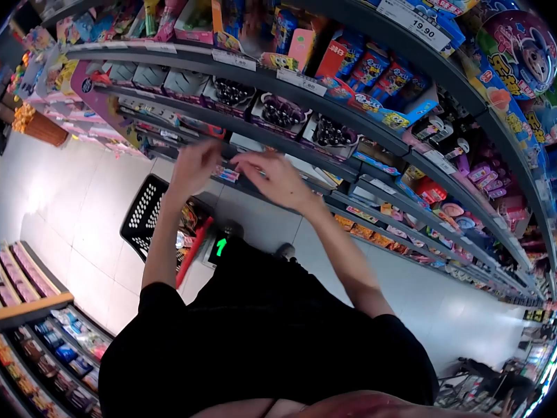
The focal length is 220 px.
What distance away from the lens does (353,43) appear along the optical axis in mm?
268

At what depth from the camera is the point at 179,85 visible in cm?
58.5

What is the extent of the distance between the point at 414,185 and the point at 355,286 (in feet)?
1.78

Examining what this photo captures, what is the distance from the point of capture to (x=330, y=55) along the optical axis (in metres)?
0.28

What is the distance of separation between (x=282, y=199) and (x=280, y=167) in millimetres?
53

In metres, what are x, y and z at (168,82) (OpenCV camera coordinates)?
(-0.355, -0.411, 0.541)

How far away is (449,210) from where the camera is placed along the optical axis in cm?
63.8

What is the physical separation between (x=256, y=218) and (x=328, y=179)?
702 mm

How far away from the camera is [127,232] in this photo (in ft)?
3.06

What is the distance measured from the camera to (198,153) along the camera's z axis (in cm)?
37.0

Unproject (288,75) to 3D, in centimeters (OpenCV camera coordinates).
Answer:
(2.0, -25.9, 35.8)

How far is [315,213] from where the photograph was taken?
36.0 cm

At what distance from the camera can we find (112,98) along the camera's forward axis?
72.9 cm

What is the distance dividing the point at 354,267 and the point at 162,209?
0.36 meters

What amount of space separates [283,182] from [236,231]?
115.0cm

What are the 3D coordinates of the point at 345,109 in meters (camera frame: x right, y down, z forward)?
(0.144, -0.211, 0.407)

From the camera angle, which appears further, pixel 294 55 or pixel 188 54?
pixel 188 54

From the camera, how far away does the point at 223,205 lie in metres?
1.43

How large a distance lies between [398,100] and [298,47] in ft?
0.81
